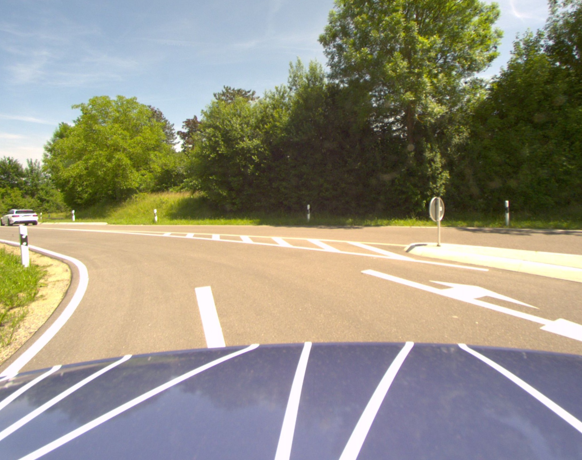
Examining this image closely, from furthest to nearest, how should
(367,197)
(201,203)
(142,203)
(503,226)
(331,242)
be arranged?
(142,203), (201,203), (367,197), (503,226), (331,242)

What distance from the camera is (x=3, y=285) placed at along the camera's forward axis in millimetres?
5937

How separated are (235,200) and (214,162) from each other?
305 centimetres

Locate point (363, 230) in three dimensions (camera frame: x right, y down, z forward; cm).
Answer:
(326, -2, 1327)

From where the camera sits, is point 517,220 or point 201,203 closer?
point 517,220

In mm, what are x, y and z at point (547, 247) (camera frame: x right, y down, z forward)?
(7177, 486, 8096)

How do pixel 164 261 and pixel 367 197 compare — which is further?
pixel 367 197

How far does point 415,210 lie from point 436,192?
4.88 feet

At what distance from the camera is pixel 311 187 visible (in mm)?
19050

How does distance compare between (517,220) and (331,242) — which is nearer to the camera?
(331,242)

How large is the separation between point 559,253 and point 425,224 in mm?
5825

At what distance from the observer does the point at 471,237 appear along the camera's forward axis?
10.2m

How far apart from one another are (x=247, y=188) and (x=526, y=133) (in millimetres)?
16388

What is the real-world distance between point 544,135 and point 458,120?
401cm

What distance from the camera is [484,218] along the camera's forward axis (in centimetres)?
1398

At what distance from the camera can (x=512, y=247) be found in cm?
826

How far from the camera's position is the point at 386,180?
16566 millimetres

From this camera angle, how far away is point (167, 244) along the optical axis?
11.2 metres

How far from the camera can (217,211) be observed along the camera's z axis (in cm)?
2328

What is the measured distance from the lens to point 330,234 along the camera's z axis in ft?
40.2

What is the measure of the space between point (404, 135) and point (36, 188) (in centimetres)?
7518

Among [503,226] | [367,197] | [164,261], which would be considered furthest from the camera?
[367,197]

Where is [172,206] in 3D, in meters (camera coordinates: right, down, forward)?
(-9.88, -2.09, 25.89)
